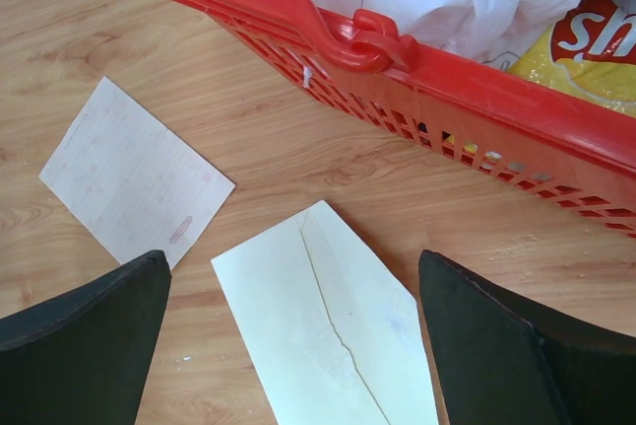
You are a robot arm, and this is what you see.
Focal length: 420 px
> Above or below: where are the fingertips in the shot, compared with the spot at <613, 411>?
above
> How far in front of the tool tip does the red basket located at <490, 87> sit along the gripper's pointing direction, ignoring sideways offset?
2.8 cm
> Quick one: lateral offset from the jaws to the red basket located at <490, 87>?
right by 6.5 cm
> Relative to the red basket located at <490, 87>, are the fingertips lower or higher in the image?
lower
